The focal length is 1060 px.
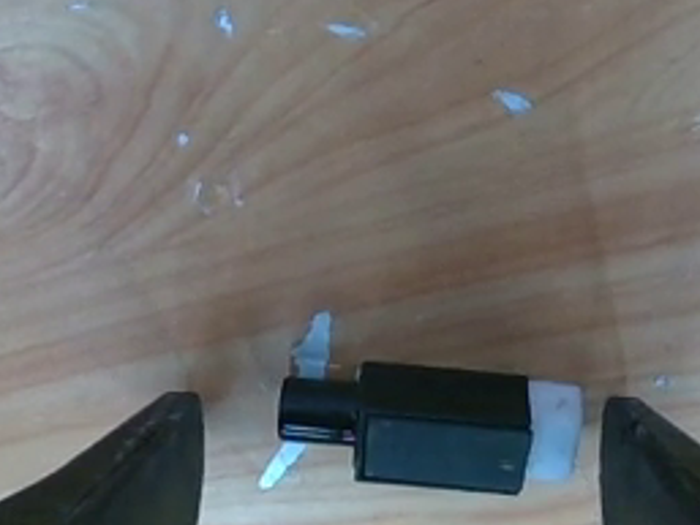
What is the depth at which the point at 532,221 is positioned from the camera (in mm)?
133

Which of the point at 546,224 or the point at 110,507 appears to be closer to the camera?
the point at 110,507

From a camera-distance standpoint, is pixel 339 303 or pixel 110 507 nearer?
pixel 110 507

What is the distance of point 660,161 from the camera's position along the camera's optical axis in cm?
12.7

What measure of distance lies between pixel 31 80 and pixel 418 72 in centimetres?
4.6

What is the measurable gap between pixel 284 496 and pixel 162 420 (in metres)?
0.034

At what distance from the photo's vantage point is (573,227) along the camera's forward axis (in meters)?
0.133

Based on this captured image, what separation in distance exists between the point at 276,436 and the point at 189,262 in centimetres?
3.1

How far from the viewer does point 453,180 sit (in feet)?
0.430

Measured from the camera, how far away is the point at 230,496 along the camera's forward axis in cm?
16.3

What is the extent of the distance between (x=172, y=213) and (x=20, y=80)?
0.024m

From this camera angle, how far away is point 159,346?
0.149 meters

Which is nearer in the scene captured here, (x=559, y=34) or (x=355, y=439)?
(x=559, y=34)

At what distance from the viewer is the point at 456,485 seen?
0.144 meters

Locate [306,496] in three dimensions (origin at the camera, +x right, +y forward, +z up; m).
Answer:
(-0.006, 0.161, -0.036)

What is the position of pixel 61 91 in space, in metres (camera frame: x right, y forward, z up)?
(-0.035, 0.130, 0.021)

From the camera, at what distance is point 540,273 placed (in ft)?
0.449

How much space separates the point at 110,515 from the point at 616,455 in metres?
0.066

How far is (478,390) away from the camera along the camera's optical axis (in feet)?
0.466

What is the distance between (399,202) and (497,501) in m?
0.053

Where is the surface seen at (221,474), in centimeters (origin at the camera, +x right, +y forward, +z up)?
(-1.9, 16.0, -3.2)
